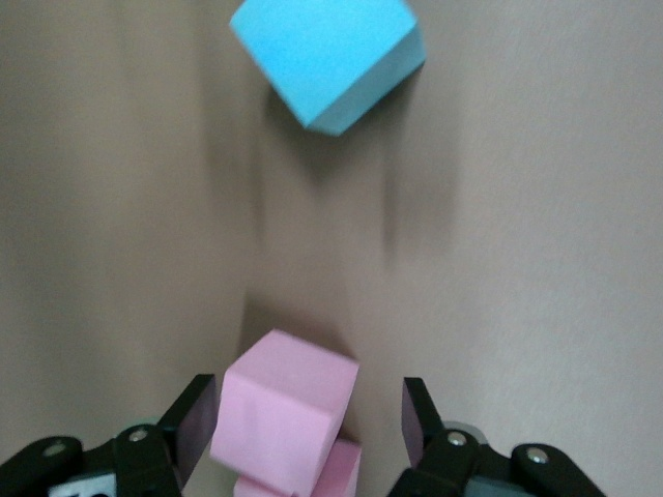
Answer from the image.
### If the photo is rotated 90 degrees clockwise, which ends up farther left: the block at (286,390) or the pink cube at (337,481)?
The pink cube.

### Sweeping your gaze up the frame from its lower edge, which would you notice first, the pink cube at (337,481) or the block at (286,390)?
The pink cube.

